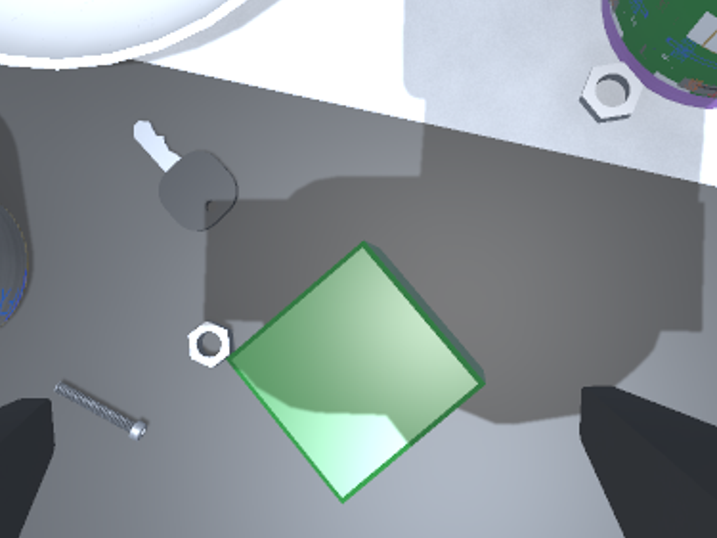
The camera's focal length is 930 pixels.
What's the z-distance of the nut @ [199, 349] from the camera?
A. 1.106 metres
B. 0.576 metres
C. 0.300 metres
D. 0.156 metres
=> C
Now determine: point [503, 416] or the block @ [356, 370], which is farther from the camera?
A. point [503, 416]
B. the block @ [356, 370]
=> A
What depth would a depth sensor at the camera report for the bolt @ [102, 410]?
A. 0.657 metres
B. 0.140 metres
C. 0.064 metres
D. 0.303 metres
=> D
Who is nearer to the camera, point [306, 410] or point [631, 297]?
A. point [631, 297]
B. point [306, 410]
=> B
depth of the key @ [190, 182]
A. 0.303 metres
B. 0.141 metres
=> A
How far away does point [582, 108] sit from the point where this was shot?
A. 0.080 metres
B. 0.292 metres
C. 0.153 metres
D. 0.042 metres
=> B
